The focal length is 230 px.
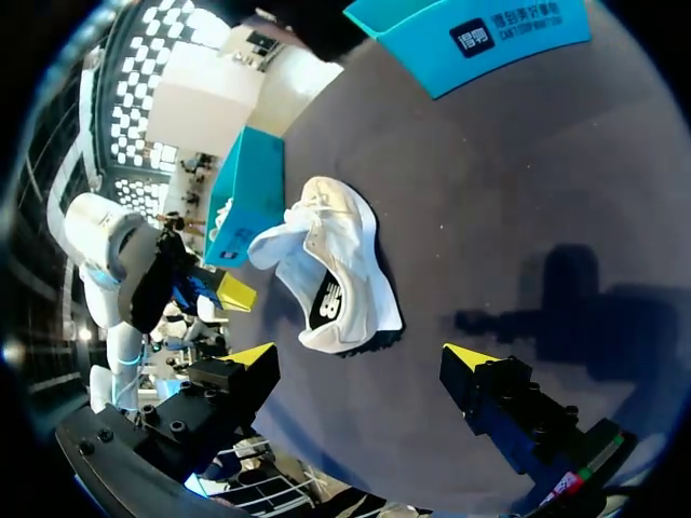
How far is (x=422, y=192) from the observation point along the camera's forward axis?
279mm

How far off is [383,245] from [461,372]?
246 mm

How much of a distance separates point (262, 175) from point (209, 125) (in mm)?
5832

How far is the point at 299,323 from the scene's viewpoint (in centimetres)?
44.6

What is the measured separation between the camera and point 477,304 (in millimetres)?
223

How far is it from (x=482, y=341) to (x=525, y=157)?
216 mm

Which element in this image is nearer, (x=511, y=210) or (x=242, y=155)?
(x=511, y=210)

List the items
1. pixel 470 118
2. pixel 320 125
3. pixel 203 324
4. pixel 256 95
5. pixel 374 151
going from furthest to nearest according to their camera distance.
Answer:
pixel 256 95
pixel 203 324
pixel 320 125
pixel 374 151
pixel 470 118

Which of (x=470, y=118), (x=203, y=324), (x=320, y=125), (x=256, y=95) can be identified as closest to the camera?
(x=470, y=118)

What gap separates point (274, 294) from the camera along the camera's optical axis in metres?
0.53

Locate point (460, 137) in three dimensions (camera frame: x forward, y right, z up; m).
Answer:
(0.242, 0.130, 0.167)

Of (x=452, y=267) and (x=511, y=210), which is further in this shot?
(x=452, y=267)

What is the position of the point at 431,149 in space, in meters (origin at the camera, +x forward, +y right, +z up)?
(0.272, 0.097, 0.159)

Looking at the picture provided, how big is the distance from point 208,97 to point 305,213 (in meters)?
6.03

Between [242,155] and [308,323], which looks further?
[242,155]

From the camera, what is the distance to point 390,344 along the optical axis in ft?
0.97

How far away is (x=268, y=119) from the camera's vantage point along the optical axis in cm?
323.1

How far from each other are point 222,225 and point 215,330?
354.2cm

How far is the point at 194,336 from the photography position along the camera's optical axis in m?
2.73

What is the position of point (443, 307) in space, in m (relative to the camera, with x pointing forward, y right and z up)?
(0.251, 0.097, -0.049)

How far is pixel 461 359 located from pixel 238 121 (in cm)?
630.5

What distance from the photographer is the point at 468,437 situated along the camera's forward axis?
0.20m

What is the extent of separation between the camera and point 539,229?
0.18 metres
